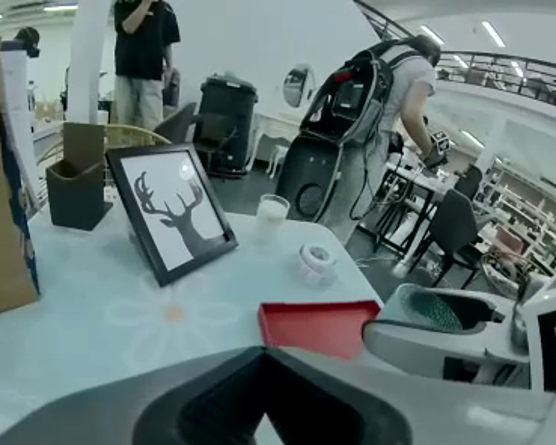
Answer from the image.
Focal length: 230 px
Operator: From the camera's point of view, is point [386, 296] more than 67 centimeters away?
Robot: Yes
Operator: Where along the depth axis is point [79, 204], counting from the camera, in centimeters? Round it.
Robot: Close to 28 centimeters.
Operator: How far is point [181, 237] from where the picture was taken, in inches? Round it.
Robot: About 12 inches from the camera.
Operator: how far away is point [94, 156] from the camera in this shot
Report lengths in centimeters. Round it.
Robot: Depth: 29 centimeters.
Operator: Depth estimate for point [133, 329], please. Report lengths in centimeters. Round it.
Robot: Maybe 20 centimeters.
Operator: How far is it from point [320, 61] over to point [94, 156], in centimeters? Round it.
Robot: ~317 centimeters
